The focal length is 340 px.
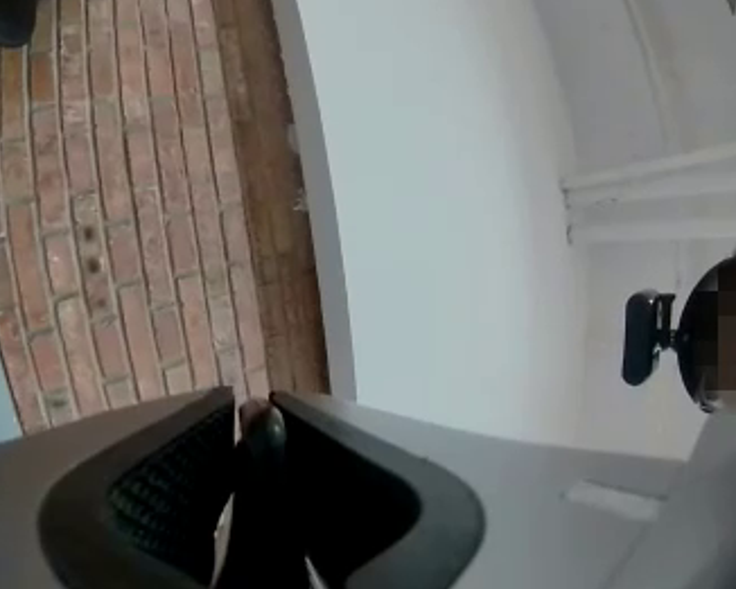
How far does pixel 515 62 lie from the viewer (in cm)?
123.3

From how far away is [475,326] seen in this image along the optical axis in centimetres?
106.0

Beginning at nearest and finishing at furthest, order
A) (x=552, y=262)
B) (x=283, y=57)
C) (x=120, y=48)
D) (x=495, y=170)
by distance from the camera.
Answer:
1. (x=120, y=48)
2. (x=283, y=57)
3. (x=495, y=170)
4. (x=552, y=262)

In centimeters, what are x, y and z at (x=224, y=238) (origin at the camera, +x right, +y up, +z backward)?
(-29.1, 11.3, -65.2)

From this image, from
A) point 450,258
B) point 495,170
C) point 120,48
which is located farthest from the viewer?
point 495,170

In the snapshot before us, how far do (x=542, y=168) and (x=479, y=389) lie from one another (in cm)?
90.8

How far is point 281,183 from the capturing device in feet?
2.384

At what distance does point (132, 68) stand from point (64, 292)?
1.542 feet

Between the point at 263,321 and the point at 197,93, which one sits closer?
the point at 197,93

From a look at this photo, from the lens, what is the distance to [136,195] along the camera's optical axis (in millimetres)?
513

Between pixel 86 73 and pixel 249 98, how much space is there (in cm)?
35.8

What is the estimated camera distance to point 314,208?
0.720 m

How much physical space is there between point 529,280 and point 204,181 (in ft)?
3.851

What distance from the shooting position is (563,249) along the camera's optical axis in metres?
1.557

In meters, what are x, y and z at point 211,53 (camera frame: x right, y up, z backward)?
(-0.311, 0.527, -0.566)

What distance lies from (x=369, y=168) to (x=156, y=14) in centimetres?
58.4

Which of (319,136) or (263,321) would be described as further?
(263,321)

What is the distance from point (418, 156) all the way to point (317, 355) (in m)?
0.551

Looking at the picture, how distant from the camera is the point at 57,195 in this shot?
16.19 inches

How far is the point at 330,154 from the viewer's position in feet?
2.129

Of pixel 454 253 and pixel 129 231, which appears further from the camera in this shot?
pixel 454 253

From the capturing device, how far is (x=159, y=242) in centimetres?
55.9

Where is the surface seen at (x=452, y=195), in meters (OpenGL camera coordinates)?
(0.236, 0.259, -0.931)
